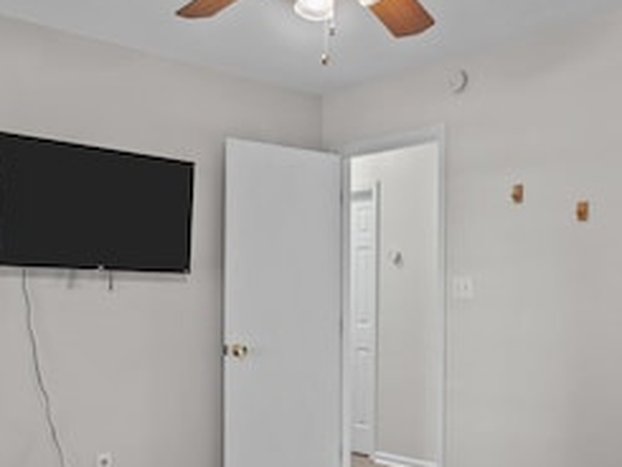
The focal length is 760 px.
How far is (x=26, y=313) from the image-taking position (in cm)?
344

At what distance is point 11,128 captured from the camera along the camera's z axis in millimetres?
3486

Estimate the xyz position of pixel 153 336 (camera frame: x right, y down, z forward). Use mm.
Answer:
(-798, 534, 3847)

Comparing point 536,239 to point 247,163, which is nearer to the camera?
point 536,239

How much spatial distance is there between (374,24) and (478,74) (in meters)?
0.63

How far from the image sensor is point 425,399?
5327 millimetres

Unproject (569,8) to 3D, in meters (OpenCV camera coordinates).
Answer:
(1.10, -0.93, 3.34)

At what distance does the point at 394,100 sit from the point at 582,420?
1977 millimetres

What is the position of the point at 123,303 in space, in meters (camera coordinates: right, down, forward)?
(-0.92, 0.36, 3.75)

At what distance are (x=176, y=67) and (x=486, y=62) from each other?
5.11 ft

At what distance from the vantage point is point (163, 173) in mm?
3851

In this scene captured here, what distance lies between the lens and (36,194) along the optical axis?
3.43 meters

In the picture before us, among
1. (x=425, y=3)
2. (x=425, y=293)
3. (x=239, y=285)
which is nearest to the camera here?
(x=425, y=3)

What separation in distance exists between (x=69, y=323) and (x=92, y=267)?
29cm

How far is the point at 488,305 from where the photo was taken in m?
3.66

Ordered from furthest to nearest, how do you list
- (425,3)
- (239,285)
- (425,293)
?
(425,293) → (239,285) → (425,3)

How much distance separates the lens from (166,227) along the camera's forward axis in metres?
3.85

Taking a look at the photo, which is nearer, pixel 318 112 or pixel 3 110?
pixel 3 110

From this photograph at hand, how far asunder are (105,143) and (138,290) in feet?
2.39

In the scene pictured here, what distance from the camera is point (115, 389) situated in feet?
12.1

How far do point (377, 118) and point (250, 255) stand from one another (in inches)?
41.4

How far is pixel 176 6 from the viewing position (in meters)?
3.37
